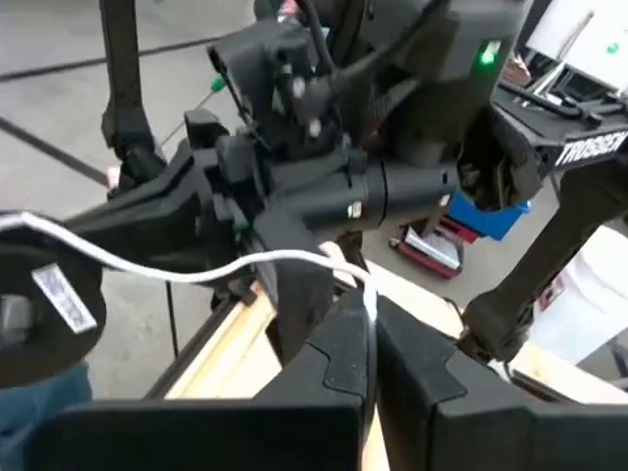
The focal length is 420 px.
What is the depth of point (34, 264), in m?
0.17
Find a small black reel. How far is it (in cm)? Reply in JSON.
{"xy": [7, 314], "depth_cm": 16.5}
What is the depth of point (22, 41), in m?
2.48
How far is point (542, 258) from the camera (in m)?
0.52
